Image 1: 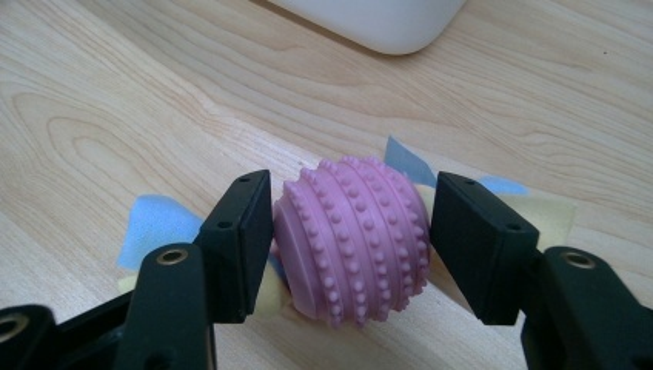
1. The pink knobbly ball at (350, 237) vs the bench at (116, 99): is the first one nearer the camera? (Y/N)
Y
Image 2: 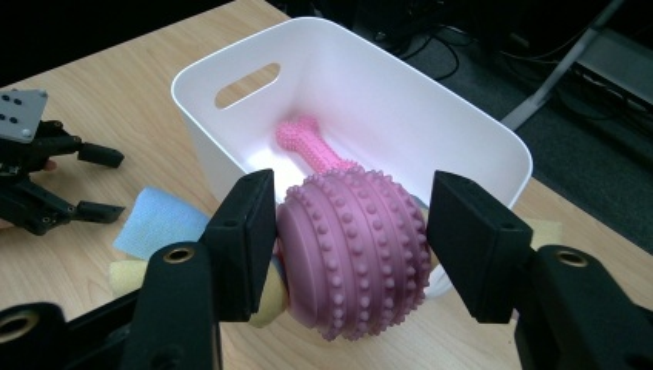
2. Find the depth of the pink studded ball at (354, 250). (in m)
0.092
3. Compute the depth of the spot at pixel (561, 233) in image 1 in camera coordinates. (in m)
0.111
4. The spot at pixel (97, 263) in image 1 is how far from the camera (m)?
0.148
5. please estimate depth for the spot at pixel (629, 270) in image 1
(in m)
0.156
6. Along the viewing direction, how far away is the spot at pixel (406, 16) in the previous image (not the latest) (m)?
0.175
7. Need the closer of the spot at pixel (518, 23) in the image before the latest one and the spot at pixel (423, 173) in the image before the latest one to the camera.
spot at pixel (423, 173) in the image before the latest one
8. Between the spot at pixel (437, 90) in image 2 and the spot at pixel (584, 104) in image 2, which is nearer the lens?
spot at pixel (437, 90) in image 2
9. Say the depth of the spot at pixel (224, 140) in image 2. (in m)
0.360
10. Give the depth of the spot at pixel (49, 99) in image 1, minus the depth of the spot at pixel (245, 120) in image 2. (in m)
-0.178
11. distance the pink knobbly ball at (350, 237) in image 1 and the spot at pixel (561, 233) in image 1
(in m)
0.075
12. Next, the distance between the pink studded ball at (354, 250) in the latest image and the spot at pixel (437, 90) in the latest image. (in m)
0.244
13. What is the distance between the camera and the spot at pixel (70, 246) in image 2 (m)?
0.330
